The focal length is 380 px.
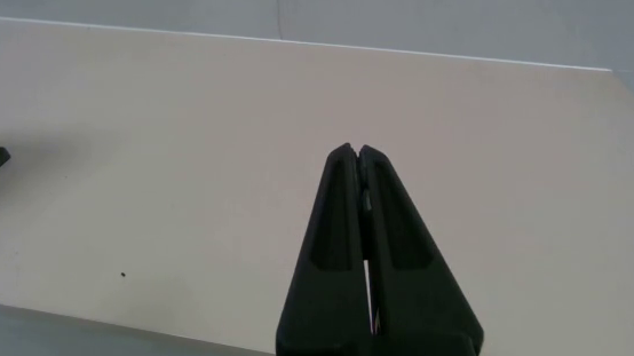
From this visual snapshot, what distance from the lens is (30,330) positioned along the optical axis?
32.1cm

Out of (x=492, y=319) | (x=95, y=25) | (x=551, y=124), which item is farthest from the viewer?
(x=95, y=25)

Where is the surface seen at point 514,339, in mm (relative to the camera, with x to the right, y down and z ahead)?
(160, 131, 300)

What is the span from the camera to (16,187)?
42.1cm

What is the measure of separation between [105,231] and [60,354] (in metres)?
0.111

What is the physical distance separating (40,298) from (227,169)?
20.3 cm

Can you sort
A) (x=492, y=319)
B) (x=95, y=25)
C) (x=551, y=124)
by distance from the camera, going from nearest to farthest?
(x=492, y=319) → (x=551, y=124) → (x=95, y=25)

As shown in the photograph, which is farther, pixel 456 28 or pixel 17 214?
pixel 456 28

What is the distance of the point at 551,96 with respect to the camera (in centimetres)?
53.9

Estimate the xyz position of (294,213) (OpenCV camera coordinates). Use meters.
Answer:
(-0.023, 0.037, 0.393)

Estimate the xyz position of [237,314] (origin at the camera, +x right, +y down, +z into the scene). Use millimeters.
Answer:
(-66, 113, 316)

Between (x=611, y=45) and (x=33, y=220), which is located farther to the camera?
(x=611, y=45)

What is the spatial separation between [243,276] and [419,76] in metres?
0.413

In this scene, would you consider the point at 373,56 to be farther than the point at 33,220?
Yes

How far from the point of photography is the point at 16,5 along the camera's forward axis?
0.723m

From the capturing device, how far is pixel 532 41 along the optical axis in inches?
23.07

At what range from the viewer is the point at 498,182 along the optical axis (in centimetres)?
41.9

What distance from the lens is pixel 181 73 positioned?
57.1 centimetres

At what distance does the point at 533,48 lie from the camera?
0.595m

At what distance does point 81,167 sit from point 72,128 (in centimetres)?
7.9

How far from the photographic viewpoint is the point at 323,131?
0.483 m

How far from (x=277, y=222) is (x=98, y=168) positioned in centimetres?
22.2

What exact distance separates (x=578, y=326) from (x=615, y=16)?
1.612 ft
